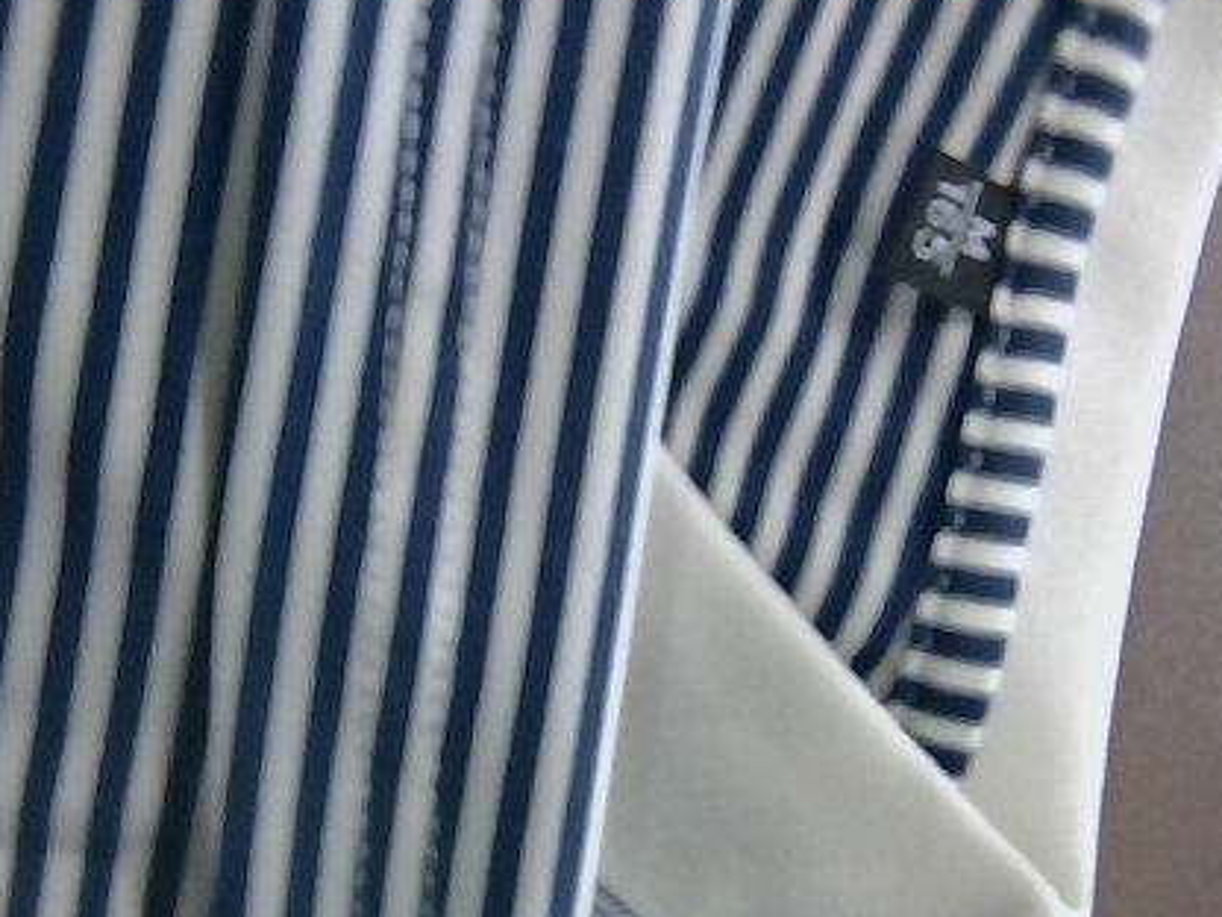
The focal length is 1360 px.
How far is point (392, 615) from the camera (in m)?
0.12
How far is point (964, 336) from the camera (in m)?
0.15
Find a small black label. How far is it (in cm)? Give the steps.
Pixel: (944, 251)
Opposite edges: (927, 296), (977, 170)
Size in the image = √((977 - 927)² + (296 - 170)²) = 136 px
Physical size ≈ 1.4 cm
Depth = focal length · physical size / size in the image = 1360 · 1.4 / 136 = 14.0 cm
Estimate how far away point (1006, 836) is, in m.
0.15
